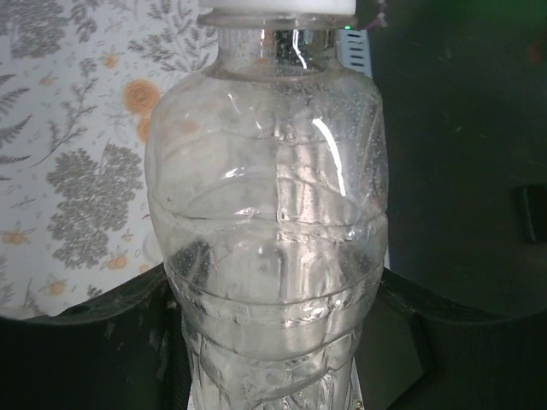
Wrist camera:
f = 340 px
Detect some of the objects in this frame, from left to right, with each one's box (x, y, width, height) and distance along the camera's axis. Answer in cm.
black object: [369, 0, 178, 318]; 46.3 cm
black object: [515, 184, 32, 59]; 45.1 cm

